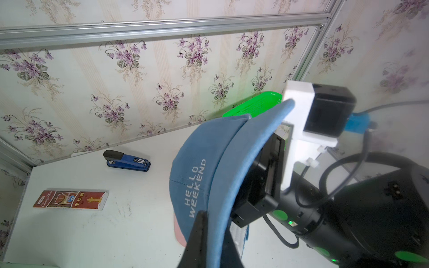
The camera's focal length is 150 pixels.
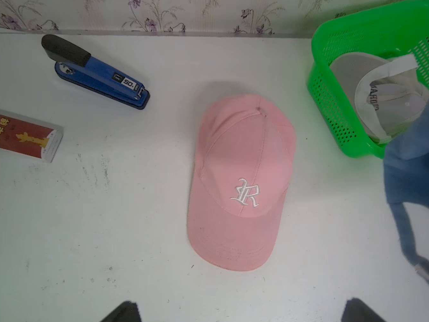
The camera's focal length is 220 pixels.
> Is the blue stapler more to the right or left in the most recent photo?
left
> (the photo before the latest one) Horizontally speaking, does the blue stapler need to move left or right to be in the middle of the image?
right
